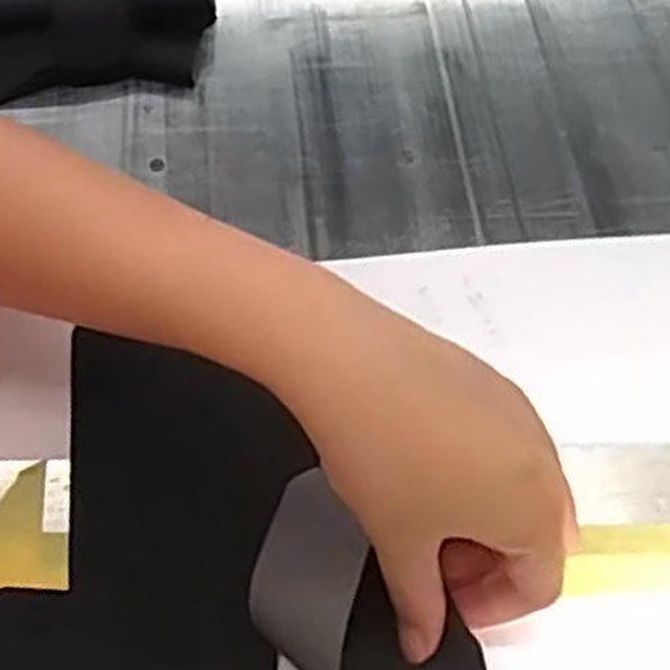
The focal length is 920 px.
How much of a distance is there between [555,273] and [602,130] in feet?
0.284

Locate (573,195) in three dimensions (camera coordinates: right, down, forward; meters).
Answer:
(0.108, -0.066, 0.442)

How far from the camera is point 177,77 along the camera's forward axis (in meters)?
0.443

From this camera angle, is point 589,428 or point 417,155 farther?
point 417,155

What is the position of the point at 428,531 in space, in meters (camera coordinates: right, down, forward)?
(0.028, 0.061, 0.318)

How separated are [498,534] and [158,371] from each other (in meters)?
0.141

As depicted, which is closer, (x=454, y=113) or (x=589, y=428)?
(x=589, y=428)

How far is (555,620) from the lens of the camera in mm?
365

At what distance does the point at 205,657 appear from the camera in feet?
1.115

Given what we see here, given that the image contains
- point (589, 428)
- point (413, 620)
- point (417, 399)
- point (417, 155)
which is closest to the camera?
point (417, 399)

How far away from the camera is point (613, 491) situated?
0.389 metres

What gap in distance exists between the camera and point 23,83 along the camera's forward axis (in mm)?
428

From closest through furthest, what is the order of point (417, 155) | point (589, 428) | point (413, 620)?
point (413, 620)
point (589, 428)
point (417, 155)

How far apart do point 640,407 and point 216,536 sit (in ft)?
0.584

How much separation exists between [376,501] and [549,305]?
146mm

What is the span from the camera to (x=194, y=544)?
1.152 feet

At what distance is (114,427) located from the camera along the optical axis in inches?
14.48

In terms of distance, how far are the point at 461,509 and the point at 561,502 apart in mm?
33

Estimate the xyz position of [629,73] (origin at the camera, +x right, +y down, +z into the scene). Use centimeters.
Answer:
(14.5, -13.2, 47.2)

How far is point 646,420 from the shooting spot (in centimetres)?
40.1

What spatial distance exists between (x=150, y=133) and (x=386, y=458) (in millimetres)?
212

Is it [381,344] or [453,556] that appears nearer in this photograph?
[381,344]

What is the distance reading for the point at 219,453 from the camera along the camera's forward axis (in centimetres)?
36.4
